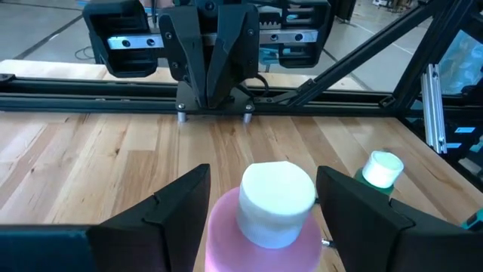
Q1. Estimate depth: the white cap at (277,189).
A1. 9 centimeters

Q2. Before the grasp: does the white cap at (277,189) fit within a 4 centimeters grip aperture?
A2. yes

